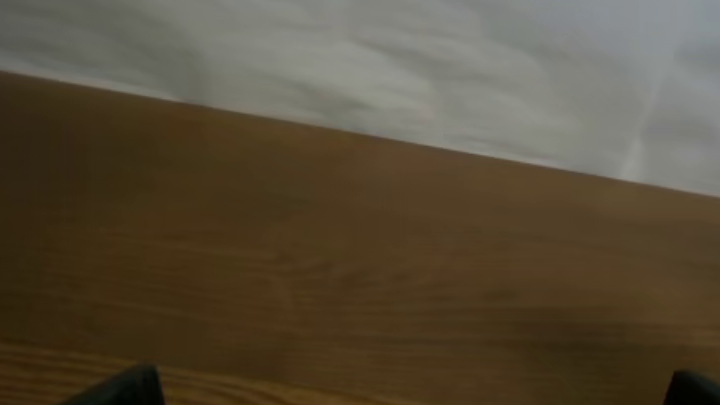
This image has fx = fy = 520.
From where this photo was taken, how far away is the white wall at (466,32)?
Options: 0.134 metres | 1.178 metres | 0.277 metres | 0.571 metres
0.571 metres
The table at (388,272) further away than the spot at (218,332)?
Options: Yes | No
Yes
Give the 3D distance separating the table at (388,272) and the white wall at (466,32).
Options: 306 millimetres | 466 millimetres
306 millimetres
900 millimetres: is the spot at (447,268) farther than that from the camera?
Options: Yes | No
No
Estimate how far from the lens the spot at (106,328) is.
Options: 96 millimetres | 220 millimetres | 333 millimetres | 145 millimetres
333 millimetres
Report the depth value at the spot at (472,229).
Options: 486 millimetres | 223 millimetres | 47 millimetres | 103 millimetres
486 millimetres
